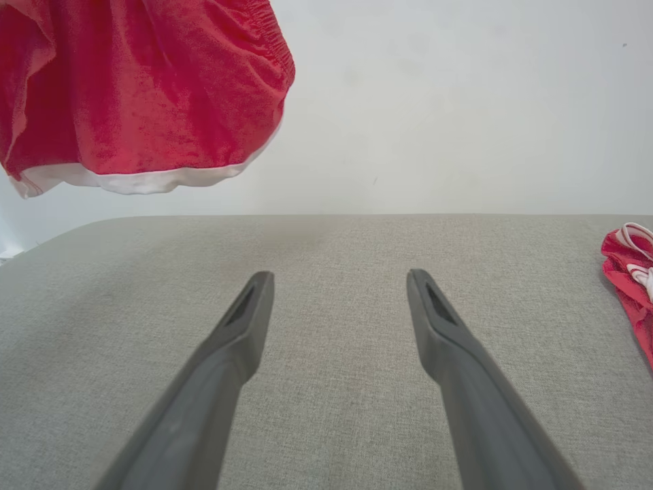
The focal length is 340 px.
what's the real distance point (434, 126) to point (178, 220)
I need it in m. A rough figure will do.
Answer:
0.46 m
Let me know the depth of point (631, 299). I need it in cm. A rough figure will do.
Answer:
24 cm
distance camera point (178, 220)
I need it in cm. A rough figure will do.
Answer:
55 cm
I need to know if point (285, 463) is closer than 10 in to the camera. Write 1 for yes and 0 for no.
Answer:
1
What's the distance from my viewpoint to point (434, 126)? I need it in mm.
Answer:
579 mm
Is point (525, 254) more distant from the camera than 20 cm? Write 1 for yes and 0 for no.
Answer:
1
